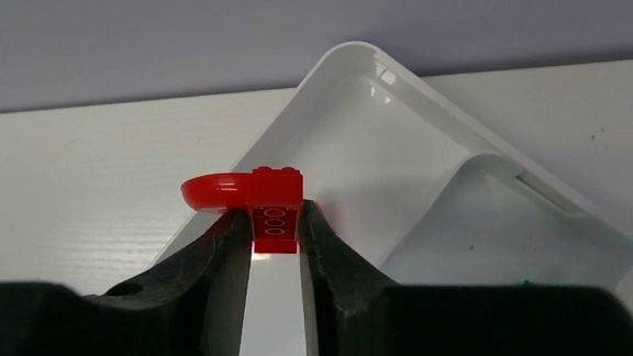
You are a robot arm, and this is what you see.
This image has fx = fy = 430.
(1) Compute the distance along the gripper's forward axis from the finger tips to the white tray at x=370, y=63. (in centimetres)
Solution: about 8.9 cm
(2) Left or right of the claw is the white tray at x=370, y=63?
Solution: right
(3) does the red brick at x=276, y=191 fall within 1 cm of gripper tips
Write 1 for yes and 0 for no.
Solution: 0
